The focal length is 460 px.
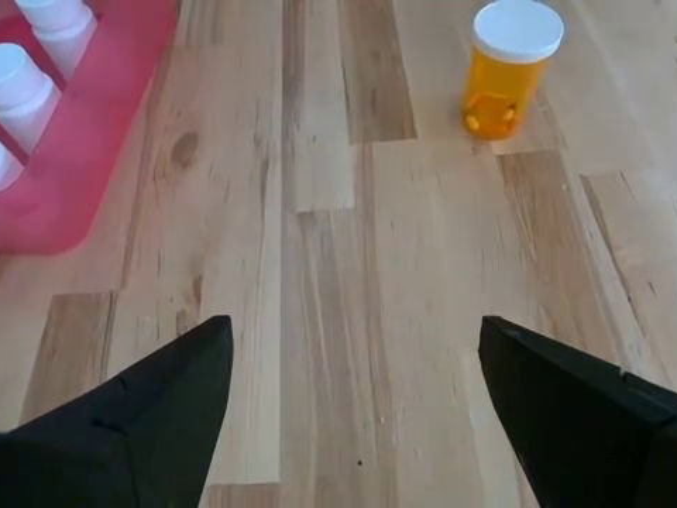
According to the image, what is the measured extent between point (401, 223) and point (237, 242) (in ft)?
0.312

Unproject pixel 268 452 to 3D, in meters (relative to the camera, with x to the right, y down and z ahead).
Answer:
(-0.032, 0.091, 0.208)

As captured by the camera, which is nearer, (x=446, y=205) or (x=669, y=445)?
(x=669, y=445)

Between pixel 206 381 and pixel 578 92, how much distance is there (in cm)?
31.6

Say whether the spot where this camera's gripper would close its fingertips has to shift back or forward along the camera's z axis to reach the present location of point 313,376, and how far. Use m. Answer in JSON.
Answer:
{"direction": "forward", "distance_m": 0.115}

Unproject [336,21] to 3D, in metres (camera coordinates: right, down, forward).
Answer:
(-0.002, -0.184, 0.361)

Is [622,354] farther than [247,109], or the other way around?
[247,109]

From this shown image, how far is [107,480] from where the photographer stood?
0.174 feet

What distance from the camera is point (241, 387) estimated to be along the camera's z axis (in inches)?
8.78

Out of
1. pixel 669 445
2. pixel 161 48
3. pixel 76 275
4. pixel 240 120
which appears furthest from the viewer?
pixel 161 48

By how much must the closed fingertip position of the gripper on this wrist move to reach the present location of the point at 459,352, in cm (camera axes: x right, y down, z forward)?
(5.3, 2.9, 11.6)

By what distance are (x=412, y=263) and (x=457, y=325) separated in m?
0.041

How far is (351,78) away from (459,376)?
218mm

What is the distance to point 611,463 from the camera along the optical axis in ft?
0.222

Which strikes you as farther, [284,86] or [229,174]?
[284,86]

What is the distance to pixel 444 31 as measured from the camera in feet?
1.137

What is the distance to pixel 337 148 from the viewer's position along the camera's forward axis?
29.6 cm

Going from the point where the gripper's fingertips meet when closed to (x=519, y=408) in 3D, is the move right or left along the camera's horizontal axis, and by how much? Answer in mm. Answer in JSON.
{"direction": "right", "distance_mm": 30}

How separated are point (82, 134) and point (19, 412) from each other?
15.4cm

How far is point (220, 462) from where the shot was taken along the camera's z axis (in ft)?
0.677

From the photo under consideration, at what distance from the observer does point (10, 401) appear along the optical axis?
225 mm

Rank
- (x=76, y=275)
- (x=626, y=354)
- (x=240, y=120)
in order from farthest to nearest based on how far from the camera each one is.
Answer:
(x=240, y=120) > (x=76, y=275) > (x=626, y=354)

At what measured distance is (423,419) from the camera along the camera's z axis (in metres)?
0.211

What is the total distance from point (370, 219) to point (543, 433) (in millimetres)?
193

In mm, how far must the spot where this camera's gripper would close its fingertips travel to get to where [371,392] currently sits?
119

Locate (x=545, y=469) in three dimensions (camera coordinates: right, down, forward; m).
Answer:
(0.037, 0.039, 0.083)

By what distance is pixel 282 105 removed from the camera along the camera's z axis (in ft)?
1.046
